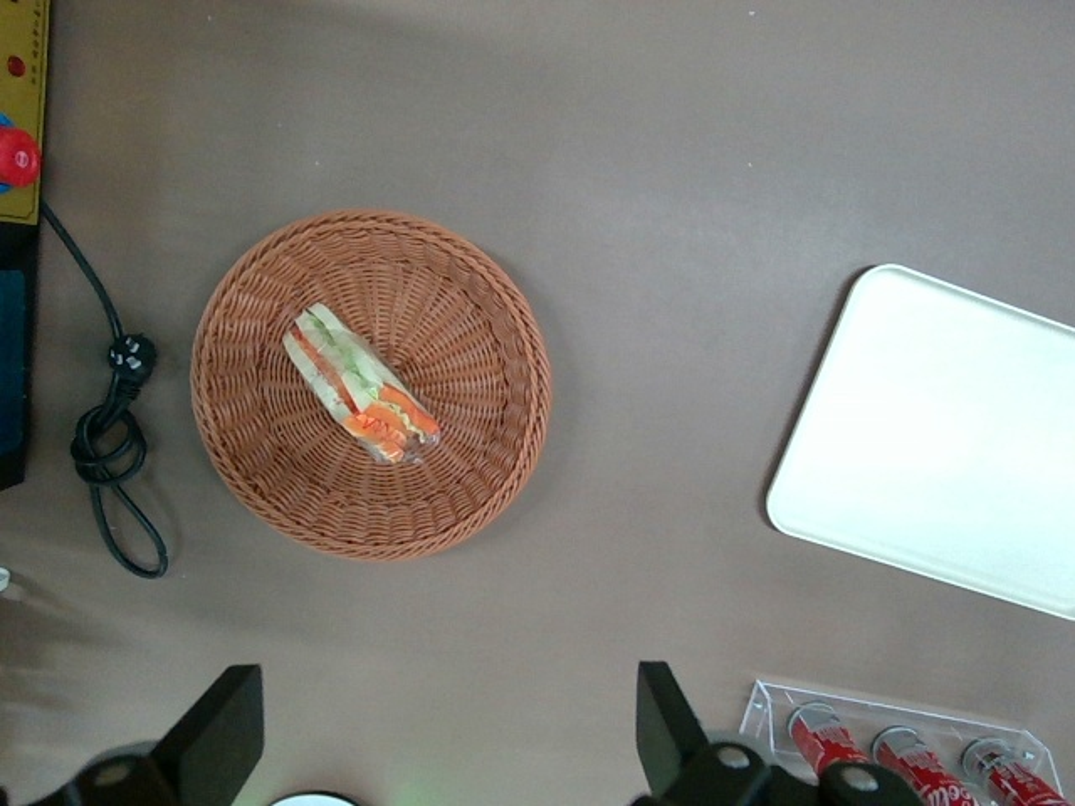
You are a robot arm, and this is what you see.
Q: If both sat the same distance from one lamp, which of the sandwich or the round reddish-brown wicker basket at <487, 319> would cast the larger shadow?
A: The round reddish-brown wicker basket
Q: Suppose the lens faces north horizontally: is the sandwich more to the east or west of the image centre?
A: West
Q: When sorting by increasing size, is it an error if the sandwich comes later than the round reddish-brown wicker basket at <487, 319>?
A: Yes
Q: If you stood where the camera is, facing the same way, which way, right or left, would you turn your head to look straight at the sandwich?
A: Left
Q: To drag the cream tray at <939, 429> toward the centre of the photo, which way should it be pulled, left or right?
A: Left
